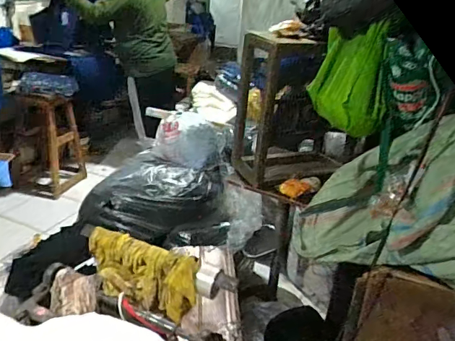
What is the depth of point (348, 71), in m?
1.12
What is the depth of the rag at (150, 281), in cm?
112.4
